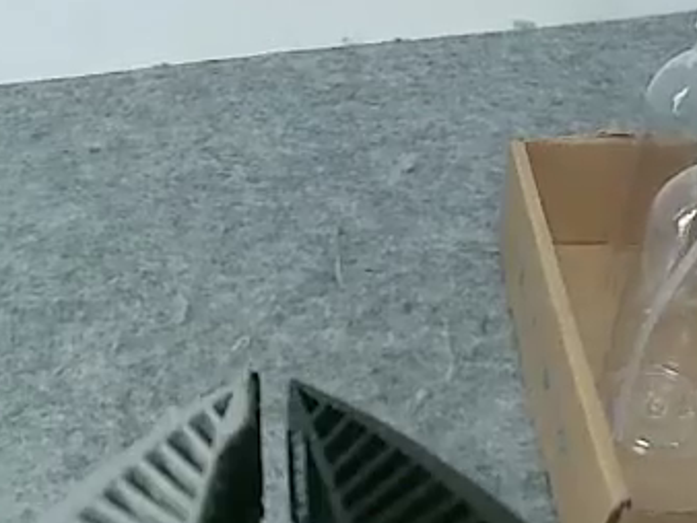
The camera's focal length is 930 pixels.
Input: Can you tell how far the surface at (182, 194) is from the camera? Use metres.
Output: 0.410 m.
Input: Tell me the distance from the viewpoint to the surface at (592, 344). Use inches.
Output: 13.2 in.
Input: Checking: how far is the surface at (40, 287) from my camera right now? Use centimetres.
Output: 36.5 cm.
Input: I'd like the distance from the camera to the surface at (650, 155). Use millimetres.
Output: 326 mm.
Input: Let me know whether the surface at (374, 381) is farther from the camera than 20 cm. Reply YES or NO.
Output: YES.
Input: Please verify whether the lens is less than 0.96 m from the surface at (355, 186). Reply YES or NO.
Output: YES.
